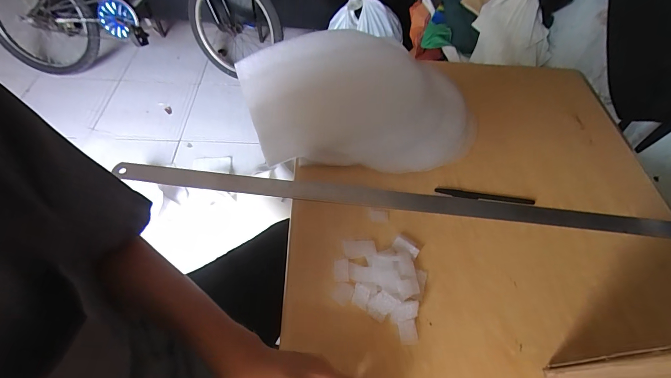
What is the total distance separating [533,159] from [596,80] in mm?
651

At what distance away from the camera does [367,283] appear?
37.3 cm

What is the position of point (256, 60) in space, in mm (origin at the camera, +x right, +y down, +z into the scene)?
(-140, -227, 552)

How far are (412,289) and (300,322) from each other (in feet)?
0.45

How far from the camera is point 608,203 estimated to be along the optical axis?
0.47 m

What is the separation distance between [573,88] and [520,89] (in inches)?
3.99

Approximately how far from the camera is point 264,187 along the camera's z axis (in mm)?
447

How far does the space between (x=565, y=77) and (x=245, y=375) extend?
740 millimetres

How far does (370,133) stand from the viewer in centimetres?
47.9

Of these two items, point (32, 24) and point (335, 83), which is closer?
point (335, 83)

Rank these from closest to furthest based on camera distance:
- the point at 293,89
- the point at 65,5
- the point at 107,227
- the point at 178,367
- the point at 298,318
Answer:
the point at 107,227, the point at 298,318, the point at 178,367, the point at 293,89, the point at 65,5

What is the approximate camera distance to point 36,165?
225 mm

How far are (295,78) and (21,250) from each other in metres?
0.43

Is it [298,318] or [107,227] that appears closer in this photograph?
[107,227]

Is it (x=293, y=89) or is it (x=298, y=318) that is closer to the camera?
(x=298, y=318)

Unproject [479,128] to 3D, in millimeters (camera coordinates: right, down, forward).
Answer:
(246, -103, 536)

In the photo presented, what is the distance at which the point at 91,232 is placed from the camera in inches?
10.64

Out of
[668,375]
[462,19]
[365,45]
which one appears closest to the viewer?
[668,375]

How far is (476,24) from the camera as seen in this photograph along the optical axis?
3.557 feet

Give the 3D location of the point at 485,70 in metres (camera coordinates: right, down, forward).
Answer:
(0.295, -0.233, 0.617)

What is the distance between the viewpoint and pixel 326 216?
0.43 meters

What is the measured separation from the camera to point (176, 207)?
4.124ft

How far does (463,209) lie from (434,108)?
175 mm
